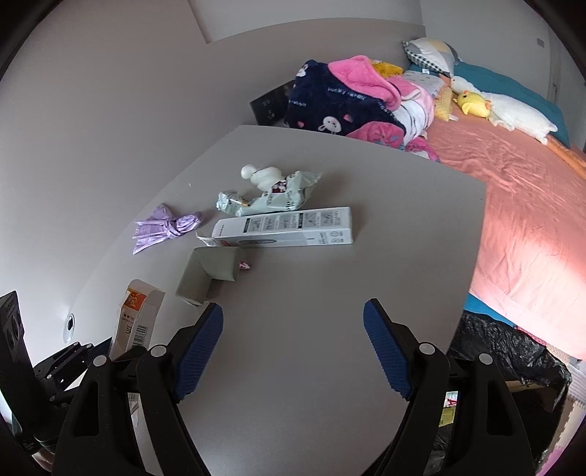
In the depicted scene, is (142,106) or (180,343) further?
(142,106)

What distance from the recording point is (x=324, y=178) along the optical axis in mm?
276

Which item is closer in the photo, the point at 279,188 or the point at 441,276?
the point at 441,276

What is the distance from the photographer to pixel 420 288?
17.3cm

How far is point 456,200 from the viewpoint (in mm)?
210

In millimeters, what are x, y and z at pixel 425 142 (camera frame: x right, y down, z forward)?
(403, -319, 550)

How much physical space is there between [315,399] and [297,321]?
0.07 metres

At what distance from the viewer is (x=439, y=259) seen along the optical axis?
18.1cm

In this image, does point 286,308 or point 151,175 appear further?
point 151,175

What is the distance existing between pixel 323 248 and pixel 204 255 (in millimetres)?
116

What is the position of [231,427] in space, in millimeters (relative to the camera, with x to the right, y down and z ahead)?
(-53, 155, 140)

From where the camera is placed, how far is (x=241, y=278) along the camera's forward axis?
8.80 inches

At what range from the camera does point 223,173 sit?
0.35 meters

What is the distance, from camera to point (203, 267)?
20.5 centimetres

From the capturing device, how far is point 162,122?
0.32 metres

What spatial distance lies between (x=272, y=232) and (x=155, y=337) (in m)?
0.18

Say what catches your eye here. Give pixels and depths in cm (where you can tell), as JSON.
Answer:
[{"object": "folded grey card", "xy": [209, 269], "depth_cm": 20.3}, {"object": "black trash bag", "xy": [505, 352]}, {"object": "foil wrapper", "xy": [271, 198], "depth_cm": 21.6}, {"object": "small white duck toy", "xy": [262, 176], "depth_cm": 24.8}, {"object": "long white box", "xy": [286, 227], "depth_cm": 21.1}, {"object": "pink sheet", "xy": [513, 190]}]

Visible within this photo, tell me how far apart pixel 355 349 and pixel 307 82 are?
1.714 ft
